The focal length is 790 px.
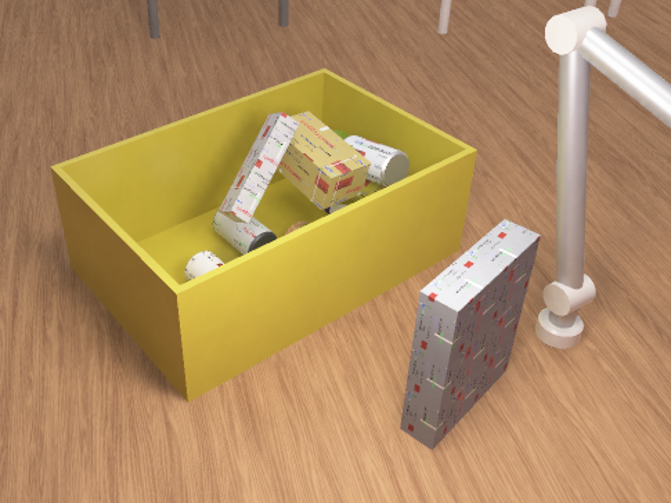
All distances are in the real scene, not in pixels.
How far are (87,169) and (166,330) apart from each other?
0.359 m

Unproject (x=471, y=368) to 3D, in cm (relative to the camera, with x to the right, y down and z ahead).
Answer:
(18.5, 16.1, 111.4)

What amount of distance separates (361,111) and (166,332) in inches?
24.95

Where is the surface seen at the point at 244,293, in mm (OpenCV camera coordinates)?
(-133, 61, 1137)

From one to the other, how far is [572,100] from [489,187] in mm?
559

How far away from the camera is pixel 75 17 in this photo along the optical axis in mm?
2306

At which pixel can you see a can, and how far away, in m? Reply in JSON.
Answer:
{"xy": [242, 232], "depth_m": 1.411}

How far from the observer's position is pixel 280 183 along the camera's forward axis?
5.395ft

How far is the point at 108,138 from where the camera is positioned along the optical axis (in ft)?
5.785

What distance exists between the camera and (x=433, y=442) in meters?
1.129

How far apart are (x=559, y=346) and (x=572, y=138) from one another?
1.153 feet

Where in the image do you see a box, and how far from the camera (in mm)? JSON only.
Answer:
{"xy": [323, 163], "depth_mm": 1305}

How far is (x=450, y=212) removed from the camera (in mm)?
1406

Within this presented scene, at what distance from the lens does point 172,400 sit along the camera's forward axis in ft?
3.876

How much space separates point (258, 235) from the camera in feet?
4.582

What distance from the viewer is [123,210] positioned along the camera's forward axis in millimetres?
1407
